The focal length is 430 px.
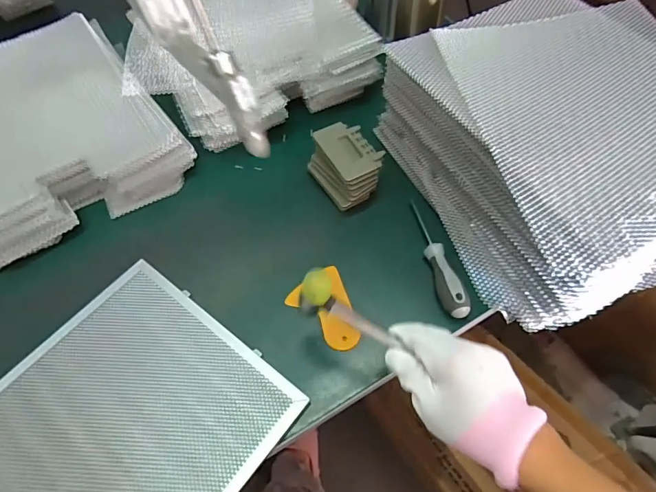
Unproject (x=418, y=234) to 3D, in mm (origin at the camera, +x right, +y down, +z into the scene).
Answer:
(107, -13, 505)

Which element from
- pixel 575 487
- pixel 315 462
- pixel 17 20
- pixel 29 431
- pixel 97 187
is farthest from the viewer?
pixel 315 462

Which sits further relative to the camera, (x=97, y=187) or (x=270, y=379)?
(x=97, y=187)

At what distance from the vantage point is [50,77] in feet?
2.035

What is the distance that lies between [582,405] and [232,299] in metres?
0.592

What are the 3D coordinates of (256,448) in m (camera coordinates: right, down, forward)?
(-0.065, 0.184, 0.389)

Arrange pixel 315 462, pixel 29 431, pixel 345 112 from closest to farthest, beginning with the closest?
pixel 29 431 < pixel 345 112 < pixel 315 462

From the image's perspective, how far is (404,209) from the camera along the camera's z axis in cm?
52.6

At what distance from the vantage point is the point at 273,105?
55.1 centimetres

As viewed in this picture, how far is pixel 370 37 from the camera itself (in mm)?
567

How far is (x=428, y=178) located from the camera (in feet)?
1.719

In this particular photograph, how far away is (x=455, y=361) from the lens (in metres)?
0.310

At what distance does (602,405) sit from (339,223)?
1.756ft

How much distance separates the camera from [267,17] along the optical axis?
23.43 inches

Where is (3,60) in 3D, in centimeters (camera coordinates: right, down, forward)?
(-46.7, -26.7, 61.6)

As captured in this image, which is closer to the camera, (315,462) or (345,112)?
(345,112)

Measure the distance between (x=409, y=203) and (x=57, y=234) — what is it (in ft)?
1.385

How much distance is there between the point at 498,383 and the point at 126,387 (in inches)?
13.71

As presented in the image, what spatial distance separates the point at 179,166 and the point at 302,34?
0.790 ft

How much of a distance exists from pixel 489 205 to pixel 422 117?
13.0cm

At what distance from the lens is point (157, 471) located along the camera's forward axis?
39.0cm

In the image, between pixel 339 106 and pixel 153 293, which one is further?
pixel 339 106

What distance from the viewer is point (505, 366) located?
33.4cm
